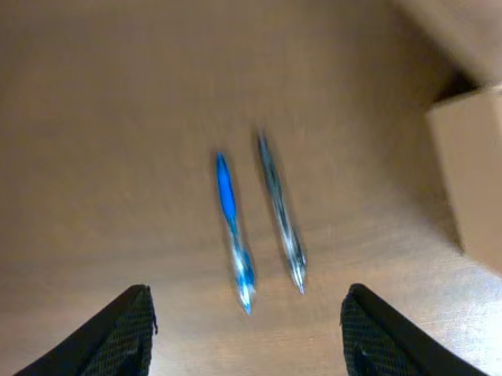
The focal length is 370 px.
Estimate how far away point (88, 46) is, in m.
0.34
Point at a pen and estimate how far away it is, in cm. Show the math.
Position in the image: (245, 274)
Opposite edges: (220, 152), (251, 307)
Apparent size = √((251 - 220)² + (307 - 152)²) = 158 px
True size ≈ 14.5 cm
Depth = focal length · true size / apparent size = 370 · 14.5 / 158 = 34.0 cm
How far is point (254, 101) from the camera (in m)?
0.33
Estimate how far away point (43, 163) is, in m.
0.35
